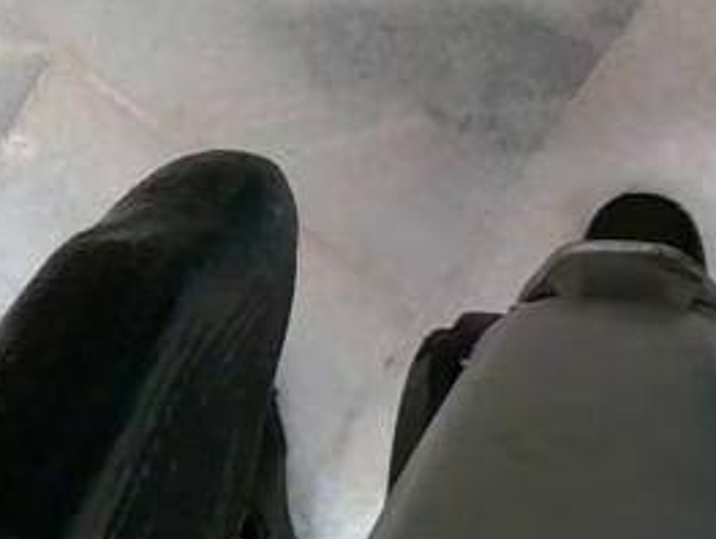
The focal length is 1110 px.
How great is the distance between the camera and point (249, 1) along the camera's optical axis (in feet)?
2.150

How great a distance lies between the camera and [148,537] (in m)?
0.072

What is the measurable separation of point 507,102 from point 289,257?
0.535 meters

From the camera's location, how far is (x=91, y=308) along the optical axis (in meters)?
0.073

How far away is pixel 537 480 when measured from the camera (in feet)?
0.527

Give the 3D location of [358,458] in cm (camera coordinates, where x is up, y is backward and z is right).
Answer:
(-10.6, -65.3, 0.2)

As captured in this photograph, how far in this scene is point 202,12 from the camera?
66.3cm

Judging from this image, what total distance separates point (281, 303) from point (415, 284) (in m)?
0.542

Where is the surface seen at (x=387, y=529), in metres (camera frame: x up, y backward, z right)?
(-0.037, -0.167, 0.005)

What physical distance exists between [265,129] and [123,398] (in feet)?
1.959

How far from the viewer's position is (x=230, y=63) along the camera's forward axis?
2.165 feet

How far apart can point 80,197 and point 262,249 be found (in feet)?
2.023

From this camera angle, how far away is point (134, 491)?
0.226ft

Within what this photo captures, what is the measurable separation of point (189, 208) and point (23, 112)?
0.642m

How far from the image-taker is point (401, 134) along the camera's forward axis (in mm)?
637

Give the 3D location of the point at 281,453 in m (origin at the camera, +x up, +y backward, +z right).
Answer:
(-0.103, -0.663, -0.041)

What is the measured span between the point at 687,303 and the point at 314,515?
374 millimetres

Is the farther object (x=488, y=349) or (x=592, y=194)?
(x=592, y=194)

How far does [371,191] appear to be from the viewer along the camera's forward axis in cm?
64.3

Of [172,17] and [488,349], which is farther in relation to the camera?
[172,17]
